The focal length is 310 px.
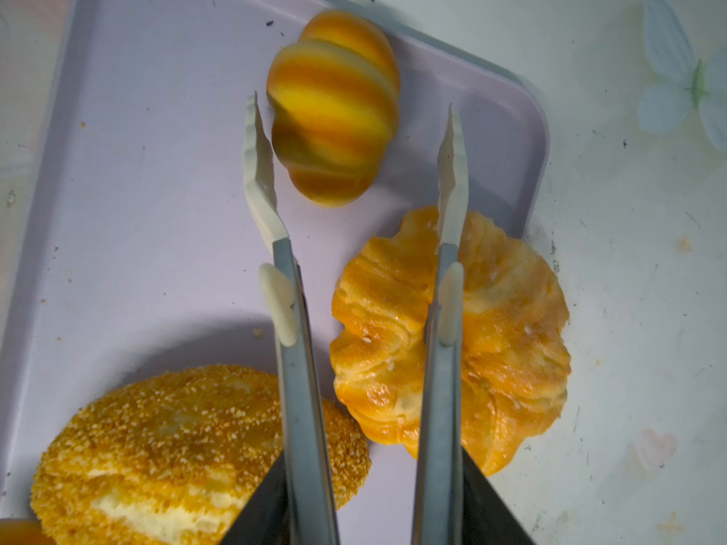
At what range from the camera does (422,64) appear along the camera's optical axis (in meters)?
0.19

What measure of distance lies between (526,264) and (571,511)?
7.79 inches

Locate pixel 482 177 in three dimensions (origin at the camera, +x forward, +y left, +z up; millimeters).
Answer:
(201, -77, 57)

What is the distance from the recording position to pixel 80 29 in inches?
6.78

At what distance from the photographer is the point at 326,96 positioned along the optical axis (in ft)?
0.47

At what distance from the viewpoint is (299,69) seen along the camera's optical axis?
0.477 ft

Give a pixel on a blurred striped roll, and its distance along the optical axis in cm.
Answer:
(332, 112), 14.6 cm

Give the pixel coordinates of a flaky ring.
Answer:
[510,339]

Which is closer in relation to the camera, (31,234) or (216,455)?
(216,455)

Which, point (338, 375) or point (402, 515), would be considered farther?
point (402, 515)

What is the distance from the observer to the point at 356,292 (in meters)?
0.16

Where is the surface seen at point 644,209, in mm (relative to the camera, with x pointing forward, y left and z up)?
(218, -201, 42)

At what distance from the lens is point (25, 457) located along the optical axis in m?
0.18

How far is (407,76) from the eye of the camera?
7.59 inches

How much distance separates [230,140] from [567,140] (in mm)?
217

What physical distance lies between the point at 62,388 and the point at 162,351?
0.190 ft

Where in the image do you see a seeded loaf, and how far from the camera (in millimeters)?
(188, 438), 135 millimeters

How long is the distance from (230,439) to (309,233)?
0.363 feet

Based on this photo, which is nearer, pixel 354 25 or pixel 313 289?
pixel 354 25

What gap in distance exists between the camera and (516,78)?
0.20 metres
